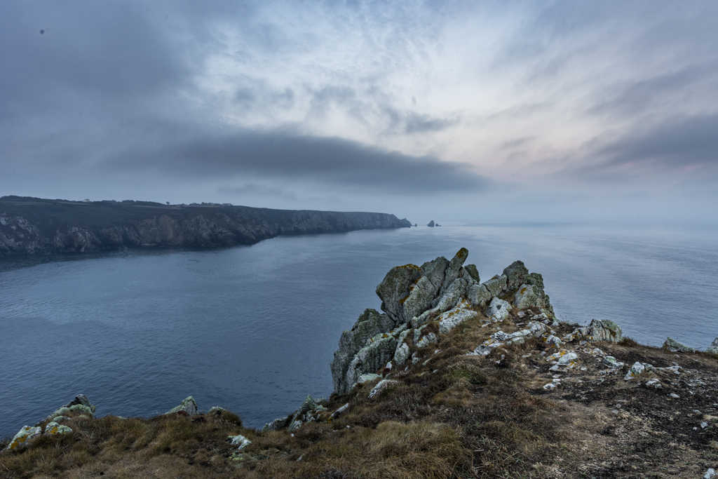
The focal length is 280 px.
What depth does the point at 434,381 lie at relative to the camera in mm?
13992

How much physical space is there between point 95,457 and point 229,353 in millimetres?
48281

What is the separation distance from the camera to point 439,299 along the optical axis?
3039 centimetres

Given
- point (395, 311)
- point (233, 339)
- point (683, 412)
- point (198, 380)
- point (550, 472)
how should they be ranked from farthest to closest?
point (233, 339)
point (198, 380)
point (395, 311)
point (683, 412)
point (550, 472)

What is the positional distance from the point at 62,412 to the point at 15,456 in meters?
6.23

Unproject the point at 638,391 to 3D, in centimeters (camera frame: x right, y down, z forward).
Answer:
(1083, 590, 1074)

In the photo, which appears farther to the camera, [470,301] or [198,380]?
[198,380]

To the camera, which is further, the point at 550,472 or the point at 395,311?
the point at 395,311

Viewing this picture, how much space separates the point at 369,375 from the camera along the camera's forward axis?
1980 cm

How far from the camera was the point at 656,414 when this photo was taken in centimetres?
919

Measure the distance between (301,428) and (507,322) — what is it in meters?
16.1

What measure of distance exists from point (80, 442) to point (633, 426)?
2074cm

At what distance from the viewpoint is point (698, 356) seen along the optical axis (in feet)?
49.2

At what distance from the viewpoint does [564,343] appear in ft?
54.3

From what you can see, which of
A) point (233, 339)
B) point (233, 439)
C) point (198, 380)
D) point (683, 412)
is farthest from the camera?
point (233, 339)

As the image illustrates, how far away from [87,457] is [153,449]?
7.41 feet

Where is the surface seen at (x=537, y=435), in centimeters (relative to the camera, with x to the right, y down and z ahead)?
(537, 588, 834)

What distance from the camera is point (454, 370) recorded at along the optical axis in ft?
46.6

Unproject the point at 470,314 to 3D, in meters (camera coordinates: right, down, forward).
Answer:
(9.26, 6.21, 22.95)

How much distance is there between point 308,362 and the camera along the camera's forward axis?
174 ft

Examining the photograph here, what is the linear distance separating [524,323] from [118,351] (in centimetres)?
7122

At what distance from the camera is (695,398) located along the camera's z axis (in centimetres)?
1003

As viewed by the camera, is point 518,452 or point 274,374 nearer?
point 518,452
